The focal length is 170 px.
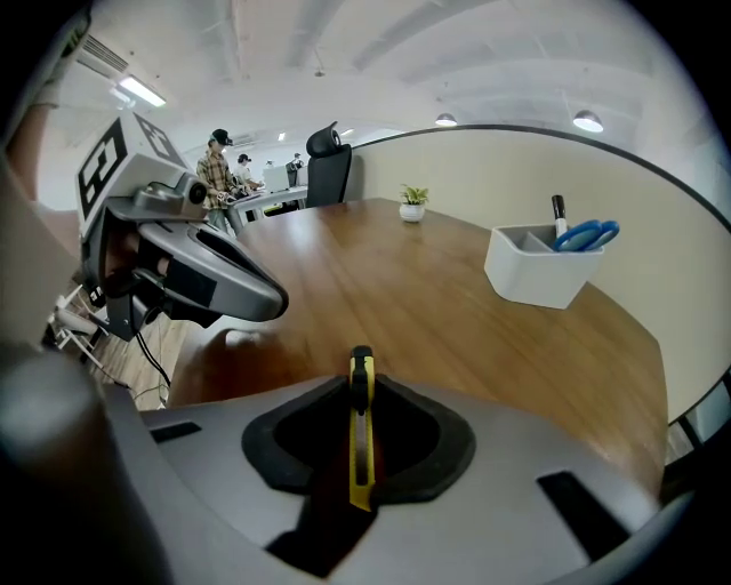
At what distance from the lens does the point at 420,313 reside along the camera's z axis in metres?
0.164

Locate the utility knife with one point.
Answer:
[361,440]

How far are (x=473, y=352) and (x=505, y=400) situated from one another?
45mm

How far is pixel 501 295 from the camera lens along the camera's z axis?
17.1 centimetres

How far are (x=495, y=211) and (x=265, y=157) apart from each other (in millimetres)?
5445

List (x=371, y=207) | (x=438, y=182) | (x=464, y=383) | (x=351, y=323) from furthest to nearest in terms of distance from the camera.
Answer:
(x=371, y=207), (x=438, y=182), (x=351, y=323), (x=464, y=383)

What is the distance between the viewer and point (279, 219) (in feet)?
1.798

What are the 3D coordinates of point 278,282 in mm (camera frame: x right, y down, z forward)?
(-64, -5, 122)

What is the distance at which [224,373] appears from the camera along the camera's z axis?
114 mm

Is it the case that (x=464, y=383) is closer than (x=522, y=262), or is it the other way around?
(x=464, y=383)

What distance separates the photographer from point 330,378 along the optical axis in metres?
0.100

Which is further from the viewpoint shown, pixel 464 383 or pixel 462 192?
pixel 462 192

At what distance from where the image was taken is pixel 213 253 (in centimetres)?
8.9

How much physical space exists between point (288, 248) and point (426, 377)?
317mm

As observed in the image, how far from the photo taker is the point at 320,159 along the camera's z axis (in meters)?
0.933

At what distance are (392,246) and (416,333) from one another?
188mm

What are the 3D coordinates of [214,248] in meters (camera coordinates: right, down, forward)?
(-0.122, -0.034, 0.114)

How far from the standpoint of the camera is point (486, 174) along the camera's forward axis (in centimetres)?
33.7
